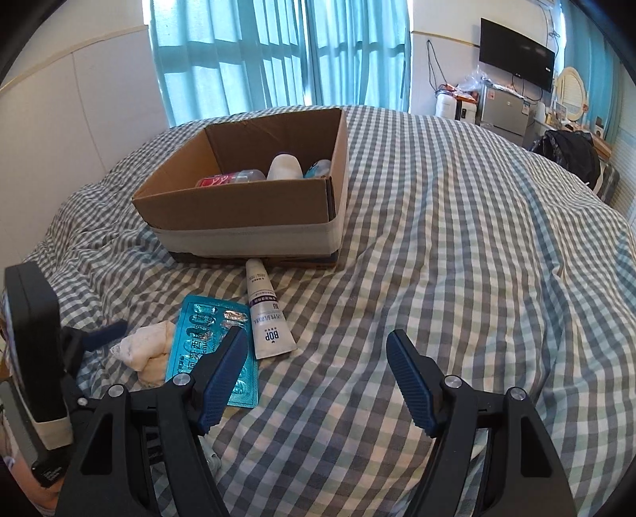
Which has the larger distance to the camera, the gingham bedspread at (437, 238) or the open cardboard box at (247, 210)? Answer in a sentence. -> The gingham bedspread sits farther back.
0.43 m — is the point at (352, 219) closer than that to the camera? (Y/N) -> Y
how far the point at (143, 322) from the open cardboard box at (247, 210)
Tell me briefly. -> Around 0.164 m.
